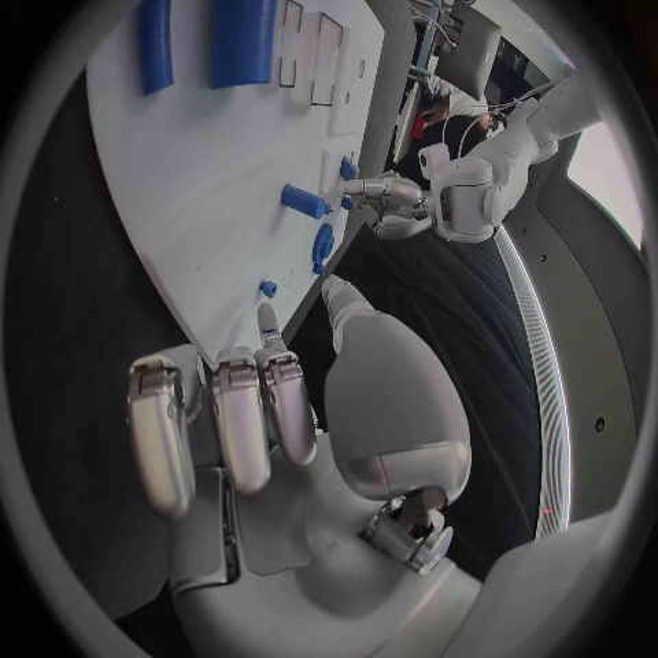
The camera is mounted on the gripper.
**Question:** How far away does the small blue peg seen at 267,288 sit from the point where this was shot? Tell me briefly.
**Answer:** Looks like 16.8 centimeters.

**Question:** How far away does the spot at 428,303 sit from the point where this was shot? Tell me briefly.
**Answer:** Looks like 95.1 centimeters.

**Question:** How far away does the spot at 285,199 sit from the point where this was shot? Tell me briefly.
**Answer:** Looks like 14.5 centimeters.

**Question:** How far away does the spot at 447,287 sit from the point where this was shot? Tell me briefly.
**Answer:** Looks like 108.3 centimeters.

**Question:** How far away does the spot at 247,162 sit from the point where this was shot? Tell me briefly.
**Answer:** Looks like 9.8 centimeters.

